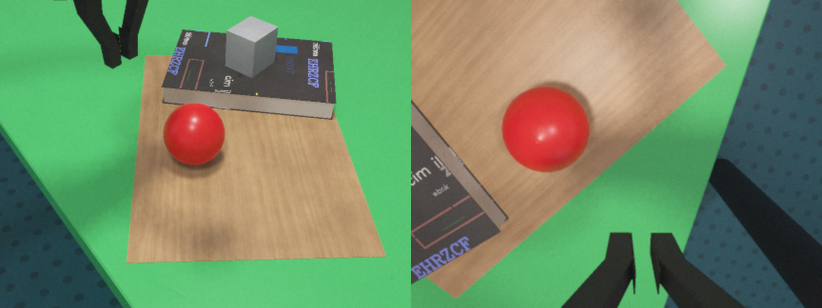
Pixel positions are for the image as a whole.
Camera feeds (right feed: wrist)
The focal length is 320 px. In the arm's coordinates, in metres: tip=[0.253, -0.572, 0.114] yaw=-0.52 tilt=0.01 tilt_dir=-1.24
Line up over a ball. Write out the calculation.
Ball: at (545, 129)
Where the gripper would land: (625, 152)
Error right in the picture ≈ -0.059 m
Error up in the picture ≈ 0.037 m
Picture right, in the arm's axes = (cos(yaw), sin(yaw)) = (cos(-0.52), sin(-0.52)) = (0.868, -0.497)
Picture up, in the arm's axes = (-sin(yaw), cos(yaw)) = (0.497, 0.868)
Move = error right × picture right + error up × picture up = -0.059 × (0.868, -0.497) + 0.037 × (0.497, 0.868) = (-0.033, 0.061) m
Target = tip + move = (0.253, -0.572) + (-0.033, 0.061) = (0.220, -0.511) m
Distance to move = √((-0.033)² + 0.061²) = 0.069 m
Lined up to begin with (within 0.02 m)? 0.069 ≥ 0.02, so no
